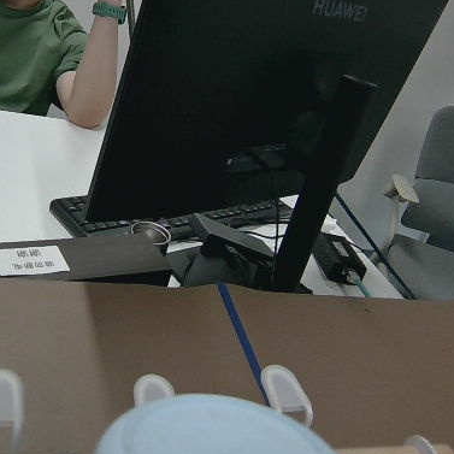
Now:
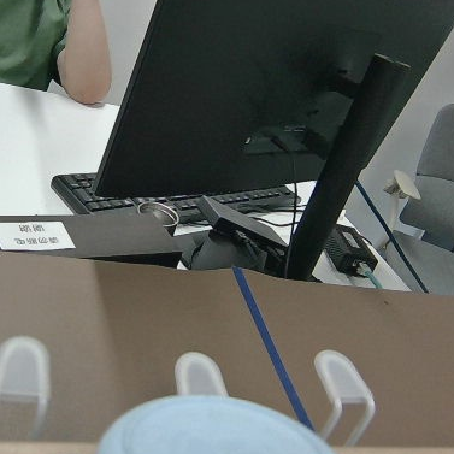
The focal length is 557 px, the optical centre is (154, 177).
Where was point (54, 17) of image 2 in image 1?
[52, 43]
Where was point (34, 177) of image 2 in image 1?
[33, 202]
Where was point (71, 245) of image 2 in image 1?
[66, 267]
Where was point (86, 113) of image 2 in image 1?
[85, 137]
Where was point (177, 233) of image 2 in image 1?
[170, 250]
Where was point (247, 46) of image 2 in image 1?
[220, 75]
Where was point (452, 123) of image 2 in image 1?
[447, 126]
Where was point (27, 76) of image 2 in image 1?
[27, 102]
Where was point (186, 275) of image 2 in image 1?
[172, 292]
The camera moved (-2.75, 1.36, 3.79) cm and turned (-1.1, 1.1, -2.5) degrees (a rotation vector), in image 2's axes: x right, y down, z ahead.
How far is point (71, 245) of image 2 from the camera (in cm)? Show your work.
In image 1: (66, 267)
Lens distortion: small
Corrected for the turn = (66, 267) rotated by (1.1, -1.1, 2.5) degrees = (52, 252)
Disparity in x = 52 - 71 = -19 px
Pixels from centre = 52 - 154 = -102 px
Depth = (focal length * move right - pixels from centre * move ahead) / disparity = (557 * (-2.75) - (-102) * 3.79) / (-19) = (-1531.75 - (-386.58)) / (-19) = -1145.17 / (-19) = 60.3 cm
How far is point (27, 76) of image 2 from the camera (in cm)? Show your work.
In image 1: (27, 102)
Lens distortion: small
Corrected for the turn = (27, 102) rotated by (1.1, -1.1, 2.5) degrees = (19, 85)
Disparity in y = 85 - 76 = 9 px, too small to triangulate
Estimated depth ≈ 125.5 cm
